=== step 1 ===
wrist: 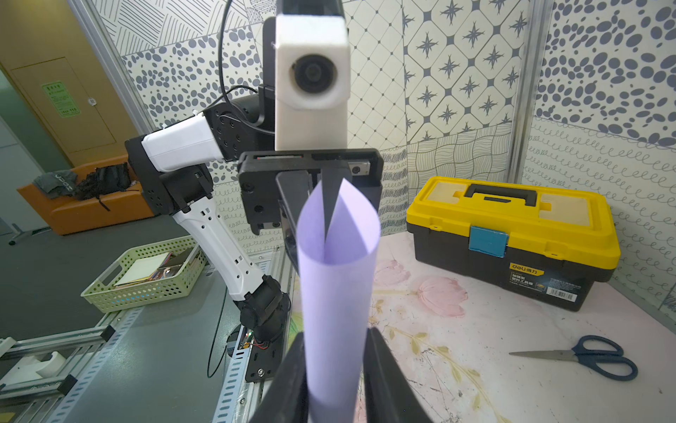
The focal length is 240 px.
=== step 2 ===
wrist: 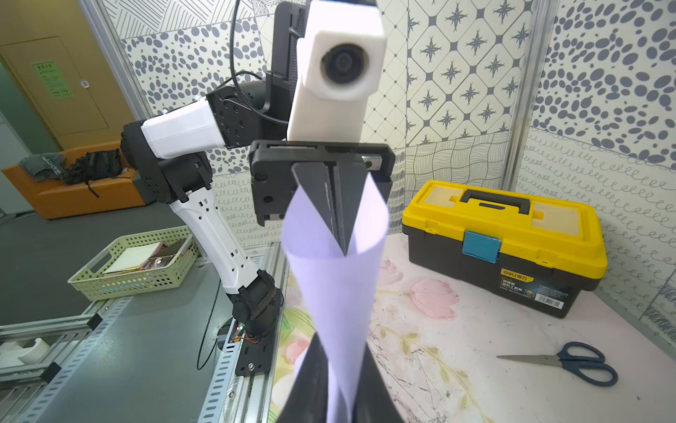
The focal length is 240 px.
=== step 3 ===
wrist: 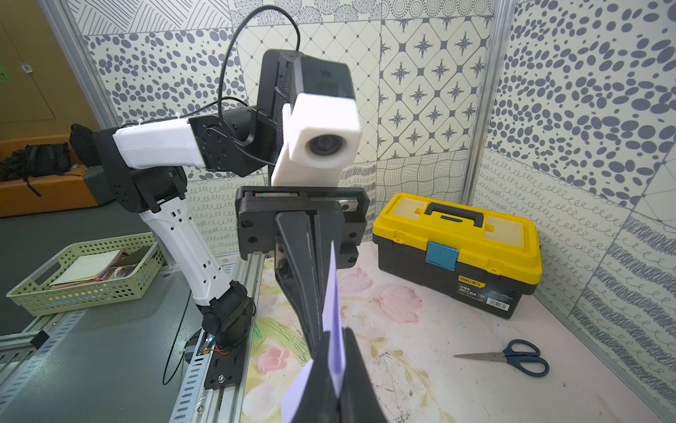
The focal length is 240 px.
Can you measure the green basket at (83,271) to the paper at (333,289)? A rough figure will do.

964mm

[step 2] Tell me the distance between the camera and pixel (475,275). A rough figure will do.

556mm

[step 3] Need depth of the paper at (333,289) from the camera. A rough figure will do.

126mm

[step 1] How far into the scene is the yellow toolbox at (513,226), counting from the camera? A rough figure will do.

457mm

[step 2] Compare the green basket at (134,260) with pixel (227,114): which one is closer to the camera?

pixel (227,114)

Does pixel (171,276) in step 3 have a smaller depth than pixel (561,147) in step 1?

nope

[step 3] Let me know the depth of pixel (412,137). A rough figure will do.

739mm

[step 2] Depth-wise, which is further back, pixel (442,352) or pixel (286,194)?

pixel (442,352)

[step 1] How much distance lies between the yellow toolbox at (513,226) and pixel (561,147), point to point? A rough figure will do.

320mm

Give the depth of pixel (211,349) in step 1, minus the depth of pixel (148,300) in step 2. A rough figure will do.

-126mm

